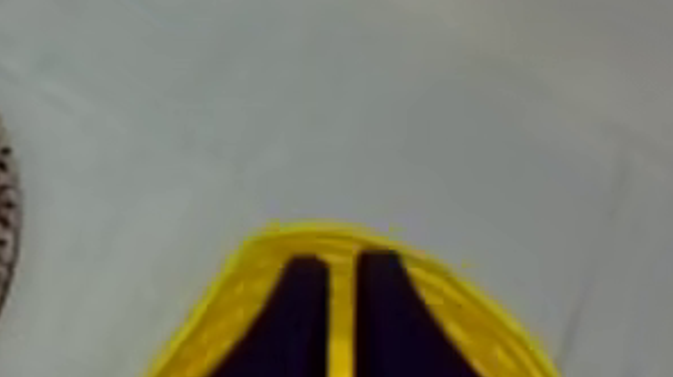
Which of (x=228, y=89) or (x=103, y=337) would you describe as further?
(x=228, y=89)

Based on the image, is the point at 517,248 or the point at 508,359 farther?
the point at 517,248

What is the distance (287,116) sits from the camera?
0.576 m

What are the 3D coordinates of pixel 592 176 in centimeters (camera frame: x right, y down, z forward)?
(18.1, -0.8, 61.0)

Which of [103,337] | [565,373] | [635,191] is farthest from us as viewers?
[635,191]

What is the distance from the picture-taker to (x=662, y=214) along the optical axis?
0.606 m

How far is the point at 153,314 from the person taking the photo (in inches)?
19.28

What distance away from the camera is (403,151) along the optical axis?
1.916 feet

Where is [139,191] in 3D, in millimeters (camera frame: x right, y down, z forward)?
(-118, 3, 525)

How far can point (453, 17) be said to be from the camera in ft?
2.070

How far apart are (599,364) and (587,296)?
4.8cm

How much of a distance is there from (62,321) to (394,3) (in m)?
0.332

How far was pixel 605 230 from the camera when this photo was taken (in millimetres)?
589

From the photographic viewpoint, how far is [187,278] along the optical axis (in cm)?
50.5

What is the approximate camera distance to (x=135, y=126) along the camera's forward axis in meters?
0.547

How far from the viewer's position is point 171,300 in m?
0.496

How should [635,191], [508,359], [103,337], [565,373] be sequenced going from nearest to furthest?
[508,359] < [103,337] < [565,373] < [635,191]

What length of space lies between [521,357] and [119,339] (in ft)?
0.712

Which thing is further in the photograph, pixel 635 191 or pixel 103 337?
pixel 635 191

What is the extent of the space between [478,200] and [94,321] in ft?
0.846

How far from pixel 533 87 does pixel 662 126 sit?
10.1cm

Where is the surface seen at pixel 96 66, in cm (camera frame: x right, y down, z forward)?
(-15.7, -7.8, 56.1)

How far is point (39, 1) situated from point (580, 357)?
43.0 cm
